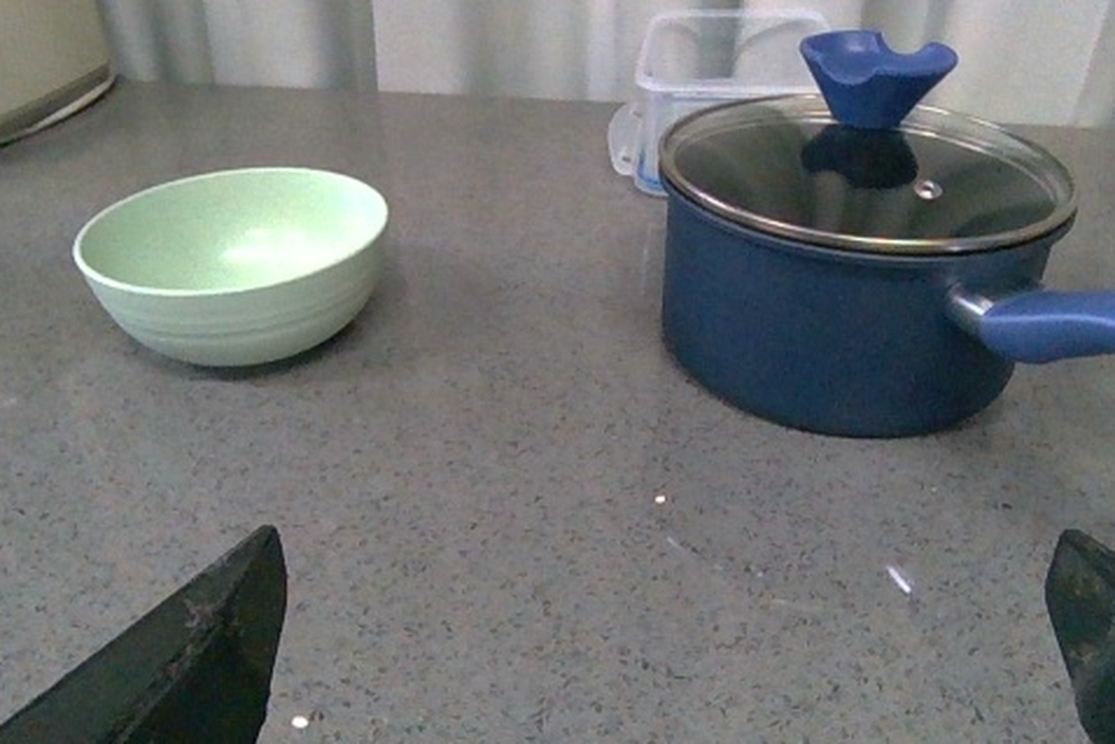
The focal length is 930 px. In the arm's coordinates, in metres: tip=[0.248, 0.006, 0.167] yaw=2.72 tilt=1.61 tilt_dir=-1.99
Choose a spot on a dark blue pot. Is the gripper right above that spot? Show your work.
Dark blue pot: pixel (868, 264)
Going straight down, the gripper lands: below the image
Error right in the image ≈ 0.095 m
Error up in the image ≈ 0.230 m
Image right, in the arm's axes = (cos(yaw), sin(yaw)) = (cos(2.72), sin(2.72)) = (-0.912, 0.409)
Image up, in the arm's axes = (-sin(yaw), cos(yaw)) = (-0.409, -0.912)
Move = error right · image right + error up · image up = 0.095 · (-0.912, 0.409) + 0.230 · (-0.409, -0.912) = (-0.181, -0.171) m
New position = tip + move = (0.248, 0.006) + (-0.181, -0.171) = (0.067, -0.165) m
Length of the move = √((-0.181)² + (-0.171)²) = 0.249 m
Lined up (within 0.02 m)? 0.249 ≥ 0.02, so no
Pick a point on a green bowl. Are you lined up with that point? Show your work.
Green bowl: pixel (234, 262)
Going straight down, the gripper lands: below the image
Error right in the image ≈ -0.187 m
Error up in the image ≈ 0.362 m
Image right, in the arm's axes = (cos(yaw), sin(yaw)) = (cos(2.72), sin(2.72)) = (-0.912, 0.409)
Image up, in the arm's axes = (-sin(yaw), cos(yaw)) = (-0.409, -0.912)
Move = error right · image right + error up · image up = -0.187 · (-0.912, 0.409) + 0.362 · (-0.409, -0.912) = (0.022, -0.407) m
New position = tip + move = (0.248, 0.006) + (0.022, -0.407) = (0.270, -0.401) m
Length of the move = √(0.022² + (-0.407)²) = 0.408 m
Lined up (within 0.02 m)? 0.408 ≥ 0.02, so no
